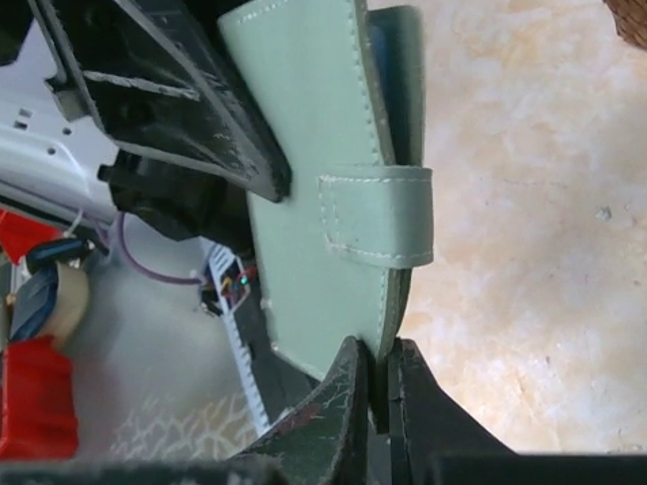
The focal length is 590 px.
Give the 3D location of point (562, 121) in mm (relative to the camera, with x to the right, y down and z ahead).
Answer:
(154, -78, 364)

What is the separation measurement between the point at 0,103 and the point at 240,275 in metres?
0.228

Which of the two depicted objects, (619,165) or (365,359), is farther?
(619,165)

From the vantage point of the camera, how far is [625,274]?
297 mm

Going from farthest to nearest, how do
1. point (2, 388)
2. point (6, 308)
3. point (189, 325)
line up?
point (6, 308) → point (2, 388) → point (189, 325)

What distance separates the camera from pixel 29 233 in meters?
0.919

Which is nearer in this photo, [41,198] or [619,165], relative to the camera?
[619,165]

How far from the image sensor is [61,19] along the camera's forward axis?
0.595ft

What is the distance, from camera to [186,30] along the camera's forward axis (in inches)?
6.22

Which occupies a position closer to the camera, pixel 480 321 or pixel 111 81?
pixel 111 81

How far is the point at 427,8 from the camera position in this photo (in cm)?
51.4

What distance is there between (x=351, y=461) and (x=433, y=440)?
0.014 metres

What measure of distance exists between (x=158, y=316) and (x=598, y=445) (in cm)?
50.0

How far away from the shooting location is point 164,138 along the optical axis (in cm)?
19.4

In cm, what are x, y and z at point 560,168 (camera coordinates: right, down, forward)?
(14.8, -4.7, 35.2)

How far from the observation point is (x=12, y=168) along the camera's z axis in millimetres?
469

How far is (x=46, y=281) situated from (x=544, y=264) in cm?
66.5

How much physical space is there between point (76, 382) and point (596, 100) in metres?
0.671

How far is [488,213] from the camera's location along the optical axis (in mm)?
382

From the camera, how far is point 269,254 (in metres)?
0.173

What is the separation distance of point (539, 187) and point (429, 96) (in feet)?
0.482

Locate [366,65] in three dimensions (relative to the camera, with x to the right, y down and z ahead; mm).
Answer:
(9, -35, 119)

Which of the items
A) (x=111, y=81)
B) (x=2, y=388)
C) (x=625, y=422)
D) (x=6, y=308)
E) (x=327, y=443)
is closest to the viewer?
(x=327, y=443)
